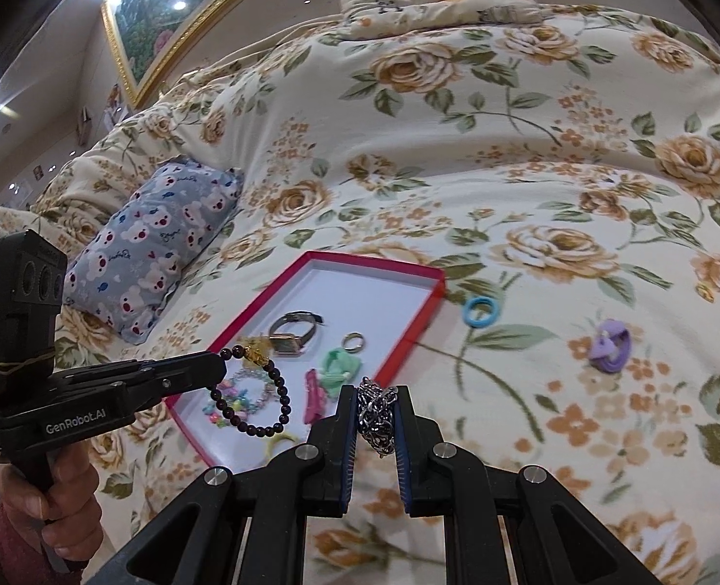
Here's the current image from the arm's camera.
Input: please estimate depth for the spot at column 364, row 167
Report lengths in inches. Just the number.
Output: 22.2
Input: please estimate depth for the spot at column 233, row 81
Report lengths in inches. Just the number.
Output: 27.2
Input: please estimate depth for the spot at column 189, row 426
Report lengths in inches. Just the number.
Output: 10.5
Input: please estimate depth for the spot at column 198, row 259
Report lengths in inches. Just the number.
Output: 27.2
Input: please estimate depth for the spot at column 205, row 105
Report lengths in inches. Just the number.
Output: 28.7
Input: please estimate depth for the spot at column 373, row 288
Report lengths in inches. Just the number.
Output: 13.6
